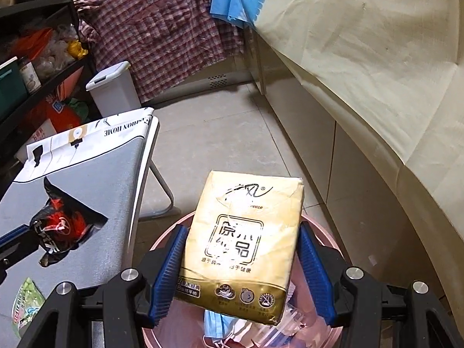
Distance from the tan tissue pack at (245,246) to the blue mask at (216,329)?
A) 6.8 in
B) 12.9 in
B
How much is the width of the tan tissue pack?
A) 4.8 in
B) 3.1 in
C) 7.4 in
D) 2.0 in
D
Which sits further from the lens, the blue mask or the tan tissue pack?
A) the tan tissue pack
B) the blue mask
B
